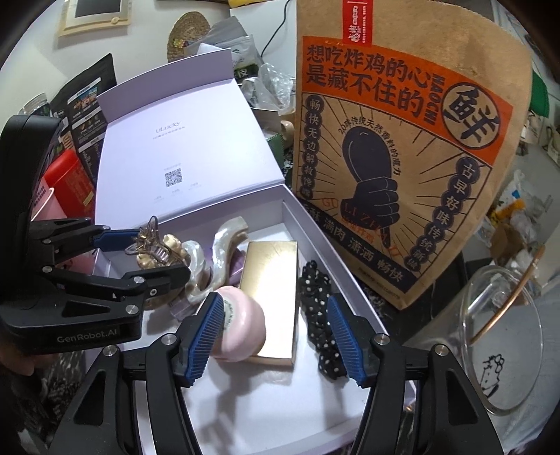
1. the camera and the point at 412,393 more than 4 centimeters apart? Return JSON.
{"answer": true}
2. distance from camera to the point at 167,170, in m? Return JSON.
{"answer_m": 0.208}
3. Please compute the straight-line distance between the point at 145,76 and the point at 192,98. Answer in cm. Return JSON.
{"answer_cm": 9.2}
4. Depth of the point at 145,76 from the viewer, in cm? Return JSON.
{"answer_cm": 20.5}
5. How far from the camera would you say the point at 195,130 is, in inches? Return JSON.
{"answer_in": 8.9}
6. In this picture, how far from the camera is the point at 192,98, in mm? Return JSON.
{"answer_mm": 247}
